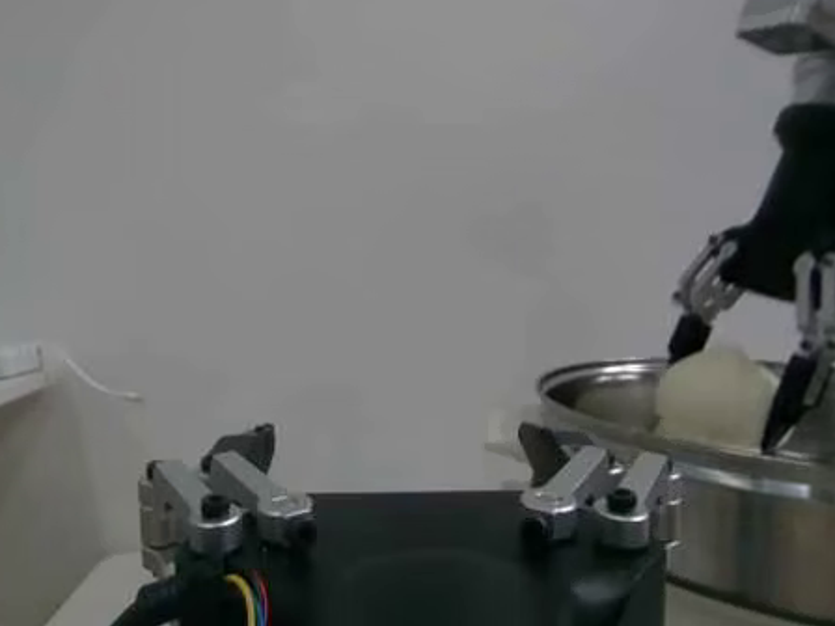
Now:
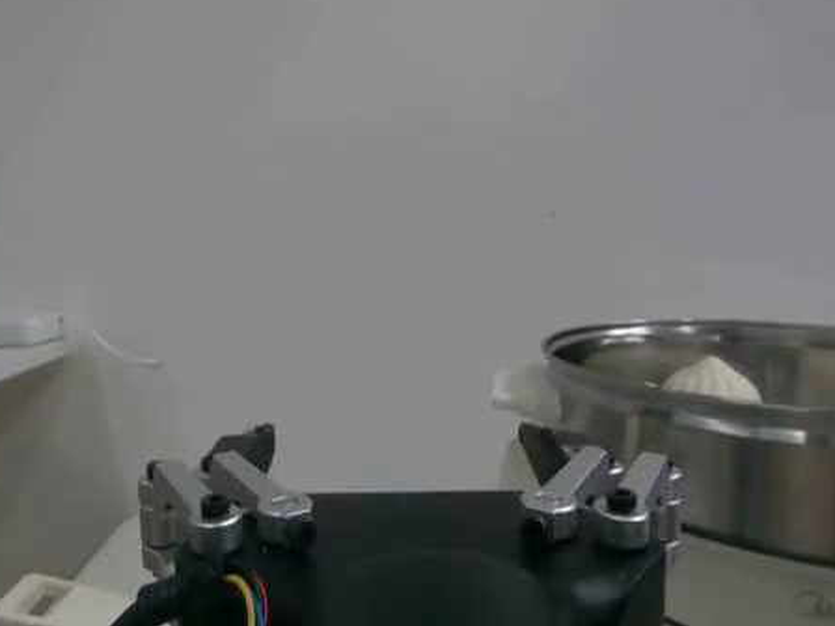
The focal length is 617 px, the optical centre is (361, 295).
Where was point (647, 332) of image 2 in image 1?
[642, 370]
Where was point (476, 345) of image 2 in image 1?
[465, 379]
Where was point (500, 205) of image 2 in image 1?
[490, 238]
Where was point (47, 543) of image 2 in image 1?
[19, 583]
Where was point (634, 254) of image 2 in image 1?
[625, 288]
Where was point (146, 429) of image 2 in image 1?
[125, 464]
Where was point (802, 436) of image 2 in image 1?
[806, 491]
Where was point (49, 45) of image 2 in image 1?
[35, 71]
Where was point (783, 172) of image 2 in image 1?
hidden
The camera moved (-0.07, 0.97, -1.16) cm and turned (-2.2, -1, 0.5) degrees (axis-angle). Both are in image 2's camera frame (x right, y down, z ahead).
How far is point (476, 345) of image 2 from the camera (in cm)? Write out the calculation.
Match in image 1: (465, 379)
Lens distortion: small
Corrected for the turn = (465, 379) rotated by (2.2, 1, -0.5) degrees = (476, 354)
Shift in y = 354 - 345 = 9 px, too small to triangulate
Depth ≈ 67.4 cm
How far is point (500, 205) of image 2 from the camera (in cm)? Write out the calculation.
Match in image 1: (490, 238)
Lens distortion: small
Corrected for the turn = (490, 238) rotated by (2.2, 1, -0.5) degrees = (501, 213)
Shift in y = 213 - 205 = 8 px, too small to triangulate
Depth ≈ 65.6 cm
